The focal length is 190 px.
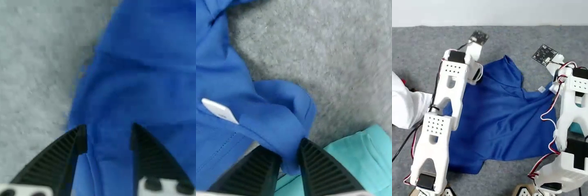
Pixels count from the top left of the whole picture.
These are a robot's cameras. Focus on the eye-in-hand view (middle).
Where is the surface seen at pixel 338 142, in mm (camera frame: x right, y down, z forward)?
(47, 47, 203)

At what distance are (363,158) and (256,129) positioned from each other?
13.5cm

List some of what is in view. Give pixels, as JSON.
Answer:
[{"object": "small white tag", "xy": [220, 111]}]

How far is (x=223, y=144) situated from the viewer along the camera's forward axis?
168mm

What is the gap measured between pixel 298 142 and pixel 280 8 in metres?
0.117

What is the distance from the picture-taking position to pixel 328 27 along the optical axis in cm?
18.8

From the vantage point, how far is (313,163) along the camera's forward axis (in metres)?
0.099

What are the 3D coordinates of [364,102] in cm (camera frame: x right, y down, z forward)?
(8.0, 0.5, 21.9)

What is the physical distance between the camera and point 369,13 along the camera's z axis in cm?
20.0

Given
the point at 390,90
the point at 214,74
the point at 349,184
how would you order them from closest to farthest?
the point at 349,184, the point at 214,74, the point at 390,90

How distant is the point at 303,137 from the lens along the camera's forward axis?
0.416 ft

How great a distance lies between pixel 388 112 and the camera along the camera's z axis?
0.233 meters

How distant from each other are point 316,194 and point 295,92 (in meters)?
0.085

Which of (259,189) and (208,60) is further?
(208,60)

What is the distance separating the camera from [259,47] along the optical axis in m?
0.172

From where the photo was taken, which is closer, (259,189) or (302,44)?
(259,189)

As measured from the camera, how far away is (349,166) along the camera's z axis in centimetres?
20.4

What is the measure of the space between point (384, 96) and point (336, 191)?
17.8 cm
